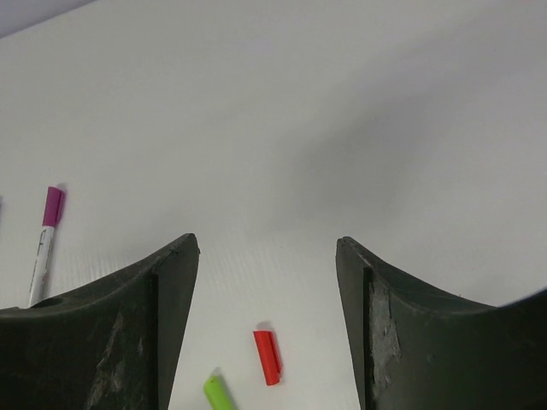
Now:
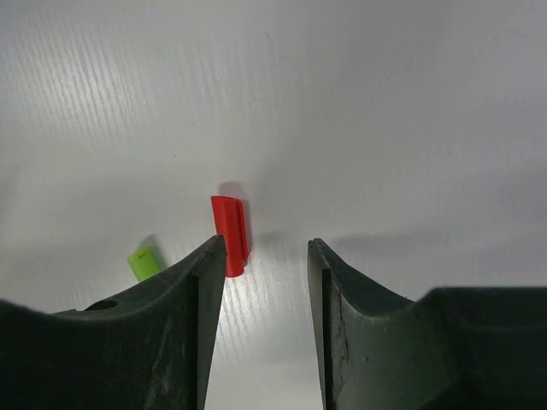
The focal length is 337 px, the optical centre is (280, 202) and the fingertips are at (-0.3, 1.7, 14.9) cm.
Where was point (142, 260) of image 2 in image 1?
[213, 383]
